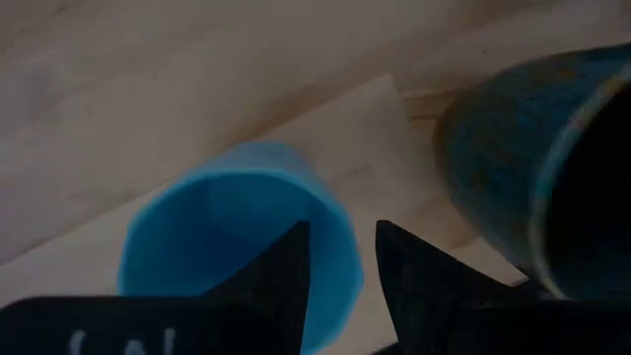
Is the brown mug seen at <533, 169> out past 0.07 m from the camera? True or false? true
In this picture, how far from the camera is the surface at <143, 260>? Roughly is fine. 0.12 m
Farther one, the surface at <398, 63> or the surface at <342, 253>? the surface at <398, 63>
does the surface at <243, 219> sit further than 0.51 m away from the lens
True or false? false
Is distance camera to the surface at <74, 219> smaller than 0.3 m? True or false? true
